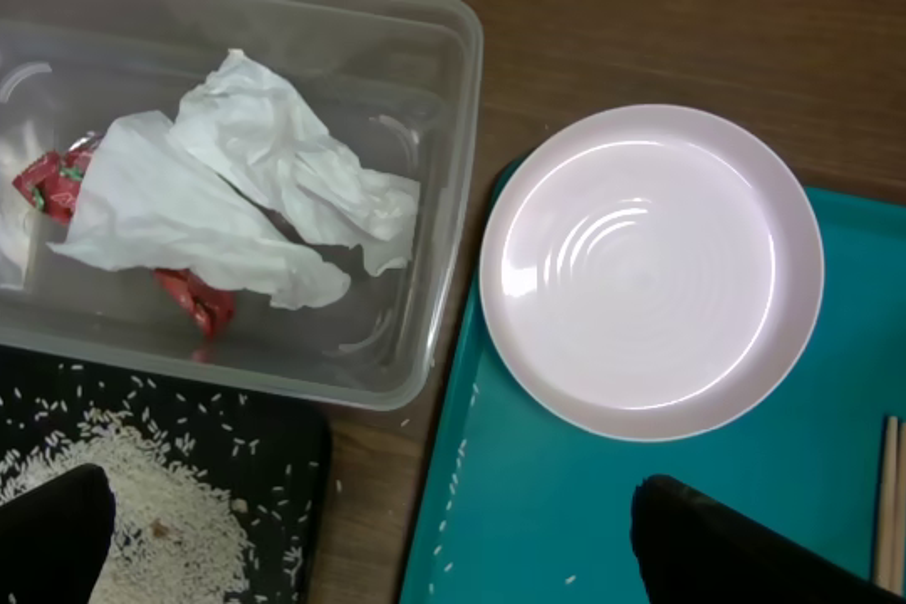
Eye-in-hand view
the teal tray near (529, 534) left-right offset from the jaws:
right by 9.1 centimeters
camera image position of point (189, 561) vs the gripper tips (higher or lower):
lower
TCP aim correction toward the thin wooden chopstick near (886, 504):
right by 29.5 centimeters, then down by 16.8 centimeters
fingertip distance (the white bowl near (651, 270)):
28.5 centimeters
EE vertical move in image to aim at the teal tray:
down
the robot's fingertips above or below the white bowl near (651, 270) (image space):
below
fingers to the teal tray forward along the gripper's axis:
15.8 centimeters
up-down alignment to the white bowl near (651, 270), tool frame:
down by 5.2 centimeters
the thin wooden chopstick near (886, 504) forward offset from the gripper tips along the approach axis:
15.9 centimeters
